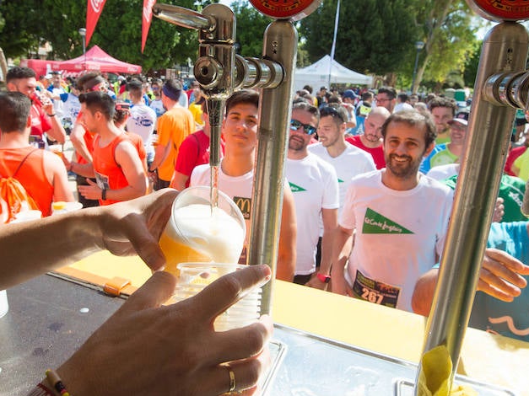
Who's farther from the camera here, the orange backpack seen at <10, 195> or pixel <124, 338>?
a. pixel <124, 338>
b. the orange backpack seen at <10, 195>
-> b
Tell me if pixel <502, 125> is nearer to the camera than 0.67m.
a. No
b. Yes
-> a
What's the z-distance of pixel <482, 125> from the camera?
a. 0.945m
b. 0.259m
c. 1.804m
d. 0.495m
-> a
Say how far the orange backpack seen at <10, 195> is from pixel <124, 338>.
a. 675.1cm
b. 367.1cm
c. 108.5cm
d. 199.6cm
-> d
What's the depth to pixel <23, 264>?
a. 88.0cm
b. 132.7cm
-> b
